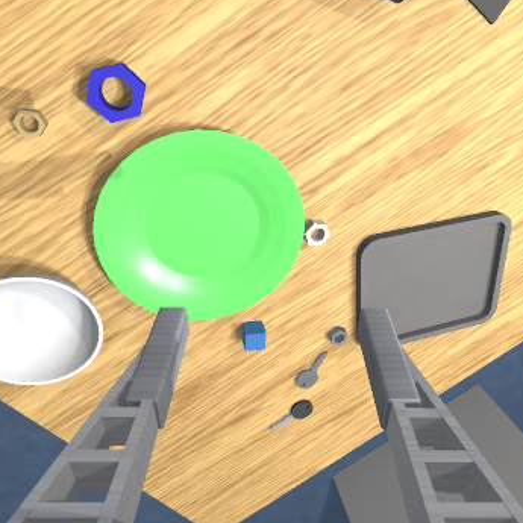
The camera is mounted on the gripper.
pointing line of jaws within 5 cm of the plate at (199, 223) No
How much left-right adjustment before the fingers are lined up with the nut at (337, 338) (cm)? Right 6 cm
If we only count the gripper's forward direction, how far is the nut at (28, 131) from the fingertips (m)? 0.17 m
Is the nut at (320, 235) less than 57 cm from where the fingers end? Yes
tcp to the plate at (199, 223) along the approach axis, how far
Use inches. 8 in
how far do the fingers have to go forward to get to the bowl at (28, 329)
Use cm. 15 cm
